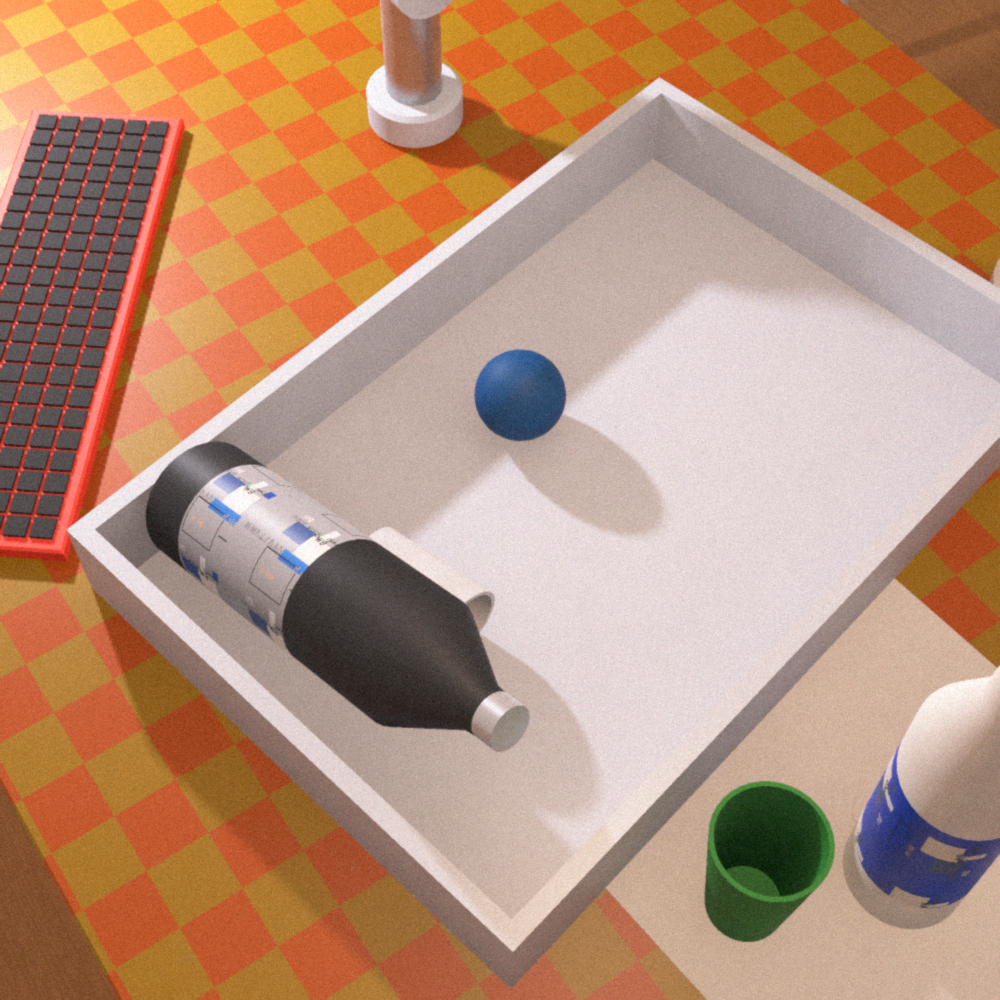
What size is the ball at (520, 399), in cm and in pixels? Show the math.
Real span ≈ 6.5 cm
Edge pixels: (520, 349), (520, 440)
Span in the image = 440 - 349 = 91 px
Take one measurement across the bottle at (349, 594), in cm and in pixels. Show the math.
Real span ≈ 8.5 cm
Edge pixels: (298, 659), (386, 549)
Span in the image = sqrt((386 - 298)^2 + (659 - 549)^2) = 141 px
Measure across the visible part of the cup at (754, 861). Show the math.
Real span ≈ 6.9 cm
Edge pixels: (707, 858), (831, 866)
Span in the image = sqrt((831 - 707)^2 + (866 - 858)^2) = 124 px
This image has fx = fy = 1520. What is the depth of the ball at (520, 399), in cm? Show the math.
Distance = focal length * real span / span in the image = 1520 * 6.5 / 91 = 108.6 cm
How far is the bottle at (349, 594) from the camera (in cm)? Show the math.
Distance = focal length * real span / span in the image = 1520 * 8.5 / 141 = 91.6 cm
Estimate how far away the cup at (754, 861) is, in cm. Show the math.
Distance = focal length * real span / span in the image = 1520 * 6.9 / 124 = 84.6 cm
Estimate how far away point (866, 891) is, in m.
0.918
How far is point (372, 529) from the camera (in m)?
1.080
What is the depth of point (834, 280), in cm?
121.1
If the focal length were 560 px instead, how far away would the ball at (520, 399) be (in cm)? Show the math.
Distance = focal length * real span / span in the image = 560 * 6.5 / 91 = 40.0 cm
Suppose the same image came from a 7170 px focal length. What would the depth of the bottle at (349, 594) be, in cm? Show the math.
Distance = focal length * real span / span in the image = 7170 * 8.5 / 141 = 432.2 cm
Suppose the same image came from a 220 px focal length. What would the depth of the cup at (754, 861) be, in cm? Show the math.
Distance = focal length * real span / span in the image = 220 * 6.9 / 124 = 12.2 cm
